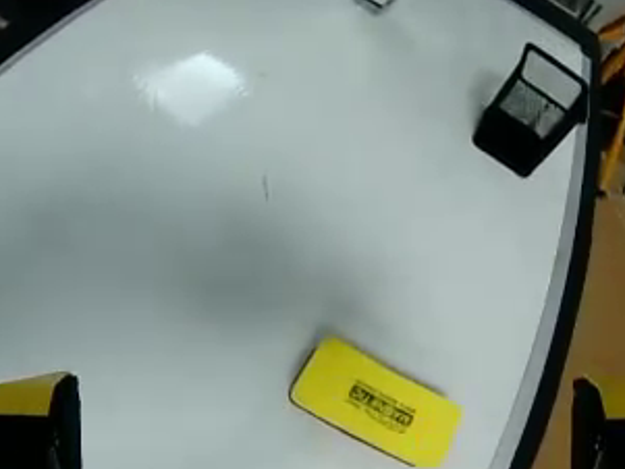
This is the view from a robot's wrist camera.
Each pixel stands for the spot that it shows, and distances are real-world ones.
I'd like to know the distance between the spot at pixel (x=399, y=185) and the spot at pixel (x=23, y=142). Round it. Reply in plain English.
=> Straight-line distance, the spot at pixel (x=399, y=185) to the spot at pixel (x=23, y=142): 34 centimeters.
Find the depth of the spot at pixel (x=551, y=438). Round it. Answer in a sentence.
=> The camera is separated from the spot at pixel (x=551, y=438) by 107 centimeters.
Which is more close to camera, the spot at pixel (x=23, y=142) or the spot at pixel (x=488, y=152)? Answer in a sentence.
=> Between the spot at pixel (x=23, y=142) and the spot at pixel (x=488, y=152), the one that comes first in depth is the spot at pixel (x=23, y=142).
